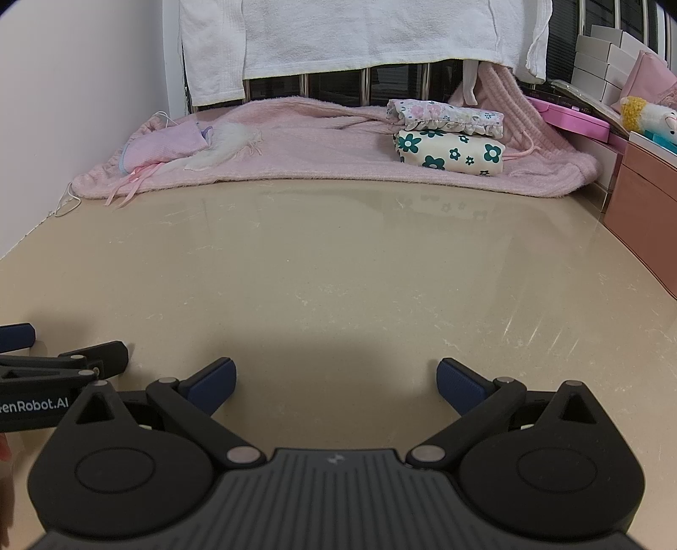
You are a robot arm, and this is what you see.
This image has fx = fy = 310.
<question>What distance separates the spot at (x=490, y=213) from the camera in centimetres?</question>
<answer>31.3 cm</answer>
<question>What distance separates the spot at (x=111, y=326) from the camera in centimetres?</question>
<answer>18.0 cm</answer>
<question>What distance separates the spot at (x=383, y=310) from the camera in centimetres?</question>
<answer>19.7 cm</answer>
<question>What distance separates the spot at (x=227, y=177) from the camera in centimetres?</question>
<answer>37.3 cm</answer>
<question>What distance separates the spot at (x=328, y=65) from the camera in centimetres?</question>
<answer>49.9 cm</answer>
<question>What distance separates the spot at (x=271, y=190) from the camera in centimetres?</question>
<answer>35.0 cm</answer>
<question>From the camera, how far is the spot at (x=160, y=437) in centimetres?</question>
<answer>5.5 cm</answer>
